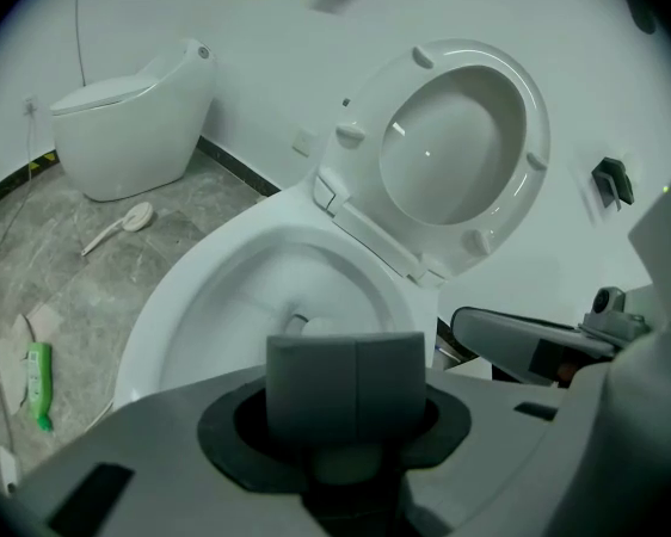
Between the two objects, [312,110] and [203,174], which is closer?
[312,110]

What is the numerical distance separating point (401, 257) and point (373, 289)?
85 mm

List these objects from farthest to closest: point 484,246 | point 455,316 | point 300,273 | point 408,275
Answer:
1. point 300,273
2. point 408,275
3. point 484,246
4. point 455,316

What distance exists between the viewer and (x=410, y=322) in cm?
28.1

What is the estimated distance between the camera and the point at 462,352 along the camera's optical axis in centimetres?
90.1

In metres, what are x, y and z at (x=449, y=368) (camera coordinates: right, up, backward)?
(0.615, -0.533, -0.806)

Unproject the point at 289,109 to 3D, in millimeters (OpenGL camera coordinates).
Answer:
(-183, 657, -587)

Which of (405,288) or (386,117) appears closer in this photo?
(386,117)

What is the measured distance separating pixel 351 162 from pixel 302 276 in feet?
0.823

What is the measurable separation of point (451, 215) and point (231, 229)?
37.4 cm

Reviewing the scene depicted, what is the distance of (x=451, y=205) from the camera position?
306 millimetres

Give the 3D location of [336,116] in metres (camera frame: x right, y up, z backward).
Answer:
(0.006, 0.563, -0.552)

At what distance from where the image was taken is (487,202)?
0.802ft

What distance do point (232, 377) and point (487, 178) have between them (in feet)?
1.449

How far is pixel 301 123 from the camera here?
60.9 cm

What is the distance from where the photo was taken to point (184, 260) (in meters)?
0.151

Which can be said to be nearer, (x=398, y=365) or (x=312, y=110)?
(x=398, y=365)

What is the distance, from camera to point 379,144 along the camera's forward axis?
0.816 feet

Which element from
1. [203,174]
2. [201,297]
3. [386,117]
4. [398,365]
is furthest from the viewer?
[203,174]

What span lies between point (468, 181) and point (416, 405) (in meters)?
0.379

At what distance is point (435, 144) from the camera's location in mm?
271

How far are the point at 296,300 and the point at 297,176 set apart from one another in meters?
0.597

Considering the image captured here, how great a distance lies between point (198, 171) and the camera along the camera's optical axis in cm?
75.8
